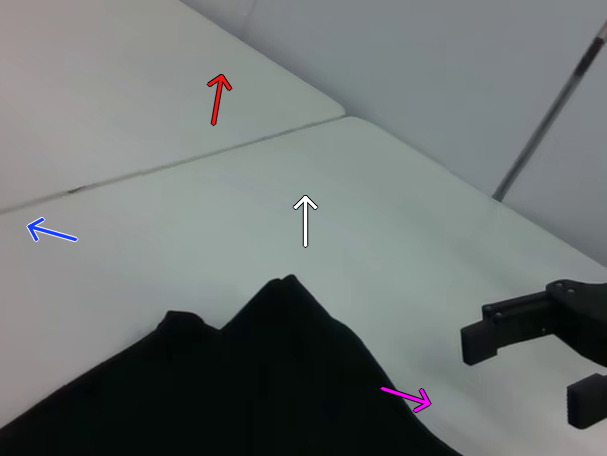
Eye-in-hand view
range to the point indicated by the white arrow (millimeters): 638
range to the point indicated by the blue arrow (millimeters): 441
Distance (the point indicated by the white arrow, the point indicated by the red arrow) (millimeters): 230
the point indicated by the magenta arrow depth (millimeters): 464
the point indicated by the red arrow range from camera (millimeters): 797
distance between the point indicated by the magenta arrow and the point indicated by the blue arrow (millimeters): 269
